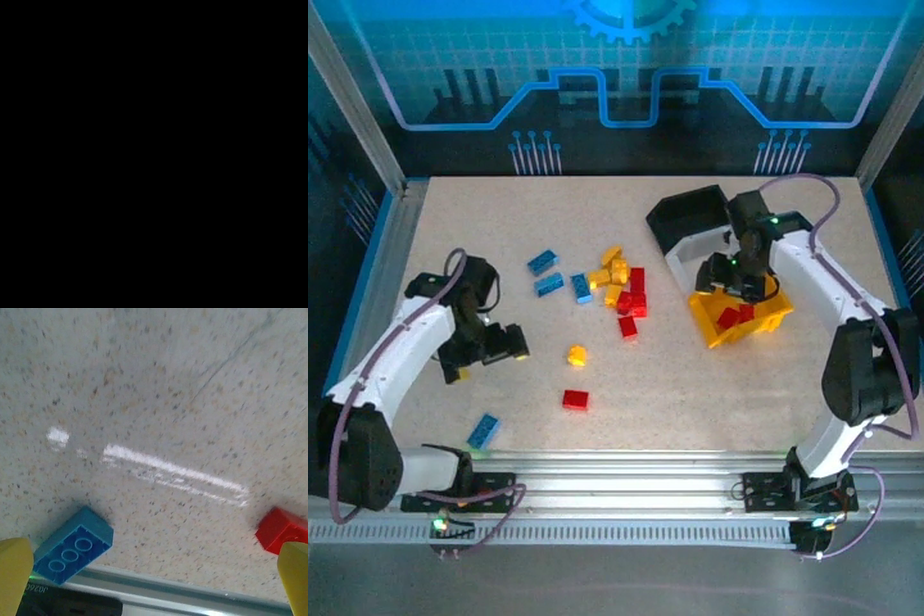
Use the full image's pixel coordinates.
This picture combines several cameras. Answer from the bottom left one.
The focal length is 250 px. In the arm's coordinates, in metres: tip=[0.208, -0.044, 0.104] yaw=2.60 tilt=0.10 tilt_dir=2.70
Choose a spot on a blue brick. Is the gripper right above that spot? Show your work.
Blue brick: pixel (74, 545)
Spot straight below the gripper: (142, 449)
Error right in the picture ≈ -0.054 m
Error up in the picture ≈ -0.067 m
Picture right, in the arm's axes = (cos(yaw), sin(yaw)) = (cos(2.60), sin(2.60)) = (-0.857, 0.516)
Picture up, in the arm's axes = (-sin(yaw), cos(yaw)) = (-0.516, -0.857)
Move = error right × picture right + error up × picture up = -0.054 × (-0.857, 0.516) + (-0.067) × (-0.516, -0.857) = (0.081, 0.030) m
Target = tip + move = (0.208, -0.044) + (0.081, 0.030) = (0.289, -0.014) m
Length of the move = √(0.081² + 0.030²) = 0.086 m
Lined up (within 0.02 m)? 0.086 ≥ 0.02, so no
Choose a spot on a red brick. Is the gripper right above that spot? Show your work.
Red brick: pixel (288, 529)
Spot straight below the gripper: (142, 449)
Error right in the picture ≈ 0.113 m
Error up in the picture ≈ -0.064 m
Picture right, in the arm's axes = (cos(yaw), sin(yaw)) = (cos(2.60), sin(2.60)) = (-0.857, 0.516)
Picture up, in the arm's axes = (-sin(yaw), cos(yaw)) = (-0.516, -0.857)
Move = error right × picture right + error up × picture up = 0.113 × (-0.857, 0.516) + (-0.064) × (-0.516, -0.857) = (-0.064, 0.113) m
Target = tip + move = (0.208, -0.044) + (-0.064, 0.113) = (0.144, 0.069) m
Length of the move = √((-0.064)² + 0.113²) = 0.130 m
Lined up (within 0.02 m)? 0.130 ≥ 0.02, so no
